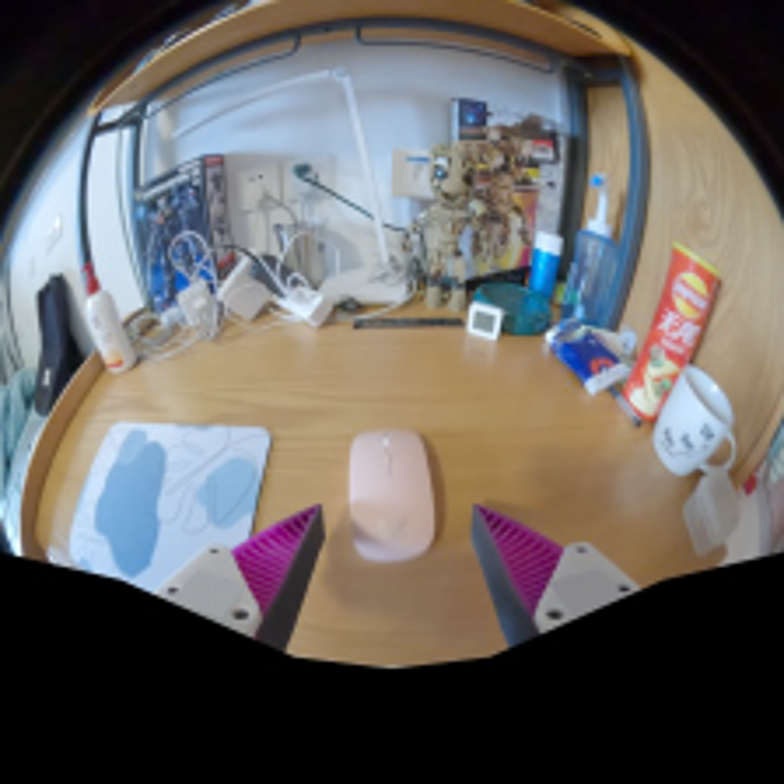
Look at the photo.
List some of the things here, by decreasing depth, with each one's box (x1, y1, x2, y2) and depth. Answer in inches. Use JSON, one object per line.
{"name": "white desk lamp", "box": [172, 66, 399, 301], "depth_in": 18.8}
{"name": "white power adapter", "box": [178, 280, 214, 326], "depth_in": 17.0}
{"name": "white power adapter", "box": [217, 259, 270, 322], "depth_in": 16.4}
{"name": "white power adapter", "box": [273, 287, 332, 329], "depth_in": 16.1}
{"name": "teal plastic bowl", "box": [472, 284, 553, 336], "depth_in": 15.9}
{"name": "small white digital clock", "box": [466, 301, 504, 340], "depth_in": 15.5}
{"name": "blue pump bottle", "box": [560, 175, 620, 326], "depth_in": 14.8}
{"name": "pink computer mouse", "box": [350, 430, 434, 564], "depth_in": 8.9}

